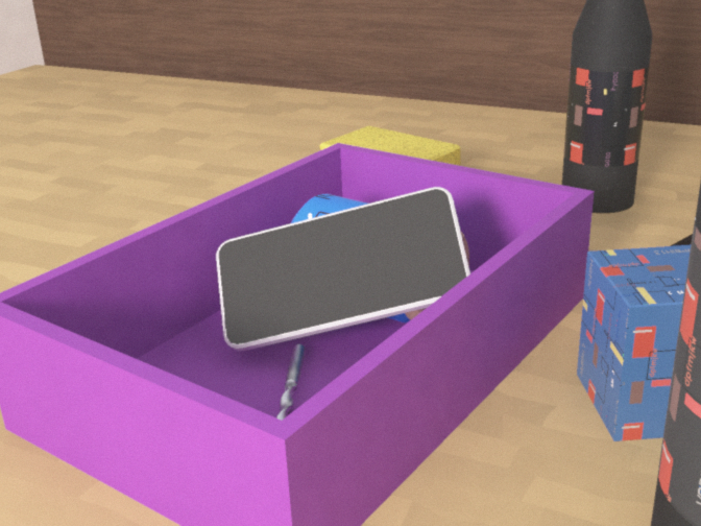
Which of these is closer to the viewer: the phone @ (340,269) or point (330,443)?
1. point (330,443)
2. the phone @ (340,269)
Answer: 1.
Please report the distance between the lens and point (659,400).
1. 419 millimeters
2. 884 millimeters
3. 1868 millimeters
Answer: 1.
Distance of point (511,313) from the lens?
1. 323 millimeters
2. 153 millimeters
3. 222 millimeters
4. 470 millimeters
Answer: 4.
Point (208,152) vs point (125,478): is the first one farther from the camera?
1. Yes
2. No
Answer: 1.
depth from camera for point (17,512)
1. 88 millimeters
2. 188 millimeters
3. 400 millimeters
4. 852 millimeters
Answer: 3.
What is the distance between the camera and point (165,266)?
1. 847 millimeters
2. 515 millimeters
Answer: 2.
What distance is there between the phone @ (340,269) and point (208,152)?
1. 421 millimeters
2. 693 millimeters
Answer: 1.
